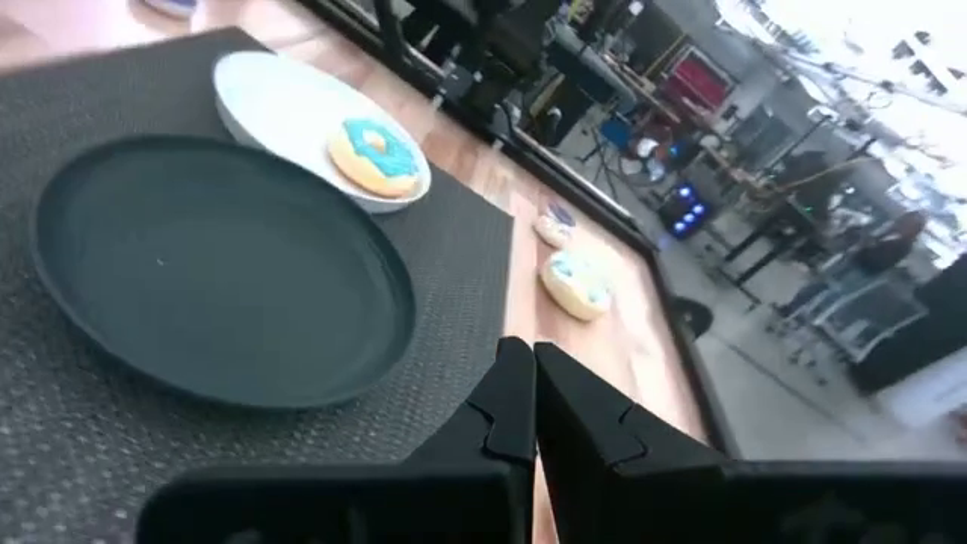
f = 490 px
Operator: How far ahead, along the approach direction, is the black plate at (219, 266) from the gripper fingers? No need to be exact.
Robot: 160 mm
Operator: Is the gripper to the left of the black plate in the image? Write 1 for yes and 0 for no.
Robot: 0
